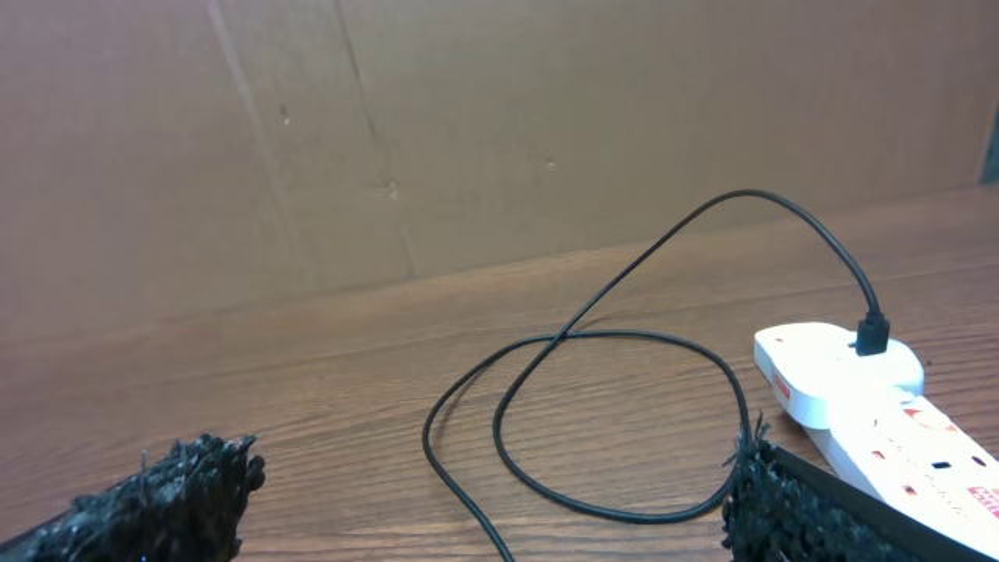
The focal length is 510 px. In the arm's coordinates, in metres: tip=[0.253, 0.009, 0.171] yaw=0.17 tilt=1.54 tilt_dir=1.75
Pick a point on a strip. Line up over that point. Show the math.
Strip: at (851, 392)
Spot straight below the gripper: below the picture
Gap right in the picture ≈ 0.166 m
Gap up in the picture ≈ 0.147 m
Picture right, in the arm's axes = (cos(yaw), sin(yaw)) = (cos(0.17), sin(0.17)) = (0.986, 0.169)
Picture up, in the arm's axes = (-sin(yaw), cos(yaw)) = (-0.169, 0.986)
Move = gap right · picture right + gap up · picture up = 0.166 · (0.986, 0.169) + 0.147 · (-0.169, 0.986) = (0.139, 0.173) m
Goal = tip + move = (0.253, 0.009) + (0.139, 0.173) = (0.392, 0.182) m
Length of the move = √(0.139² + 0.173²) = 0.222 m
Lined up to begin with (within 0.02 m)? 0.222 ≥ 0.02, so no
